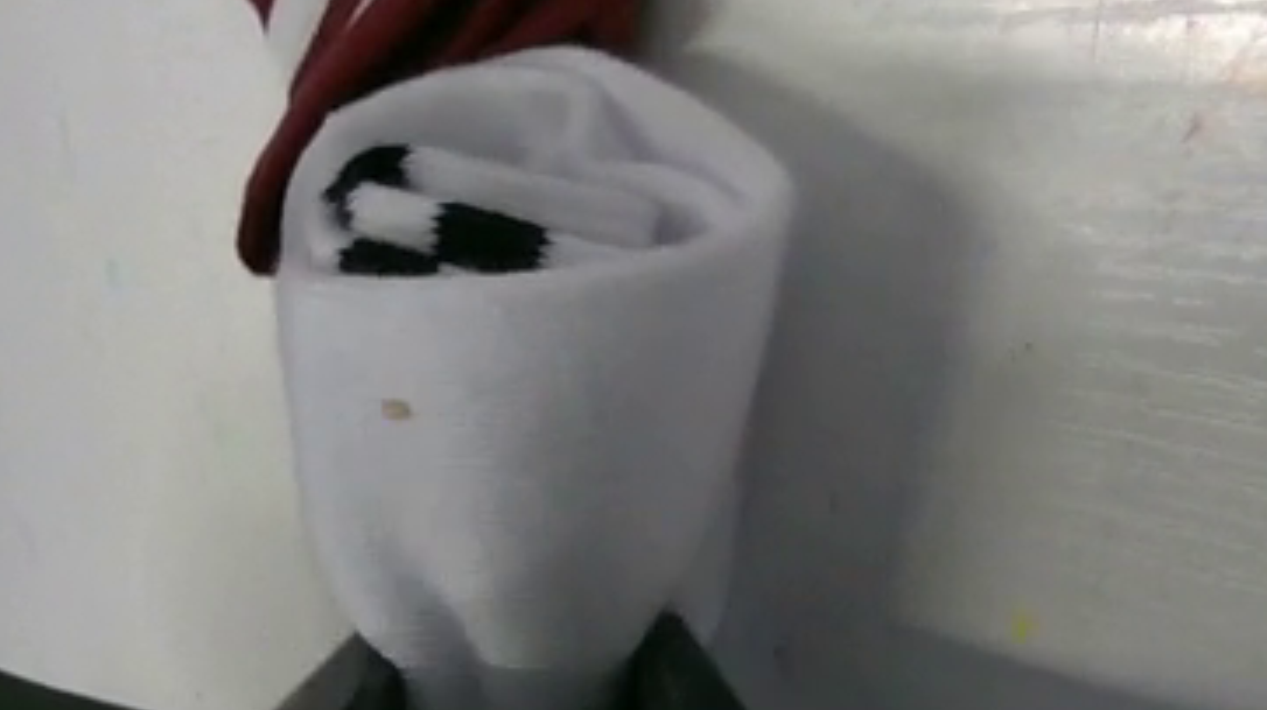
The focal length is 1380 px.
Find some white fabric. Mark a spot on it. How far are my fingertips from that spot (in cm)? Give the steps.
Where the fingertips would meet: pixel (528, 647), depth ~ 14.9 cm
White fabric: pixel (516, 438), depth ~ 11.5 cm
Ahead = object depth - fingertip depth = 11.5 - 14.9 = -3.4 cm
Right of the fingertips ~ 0.0 cm
Down from the fingertips ~ -2.2 cm
Distance = sqrt(ahead**2 + right**2 + down**2) = sqrt((-3.4)**2 + 0.0**2 + (-2.2)**2) = 4.0 cm
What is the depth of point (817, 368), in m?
0.136
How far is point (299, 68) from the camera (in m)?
0.196
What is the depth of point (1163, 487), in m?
0.109
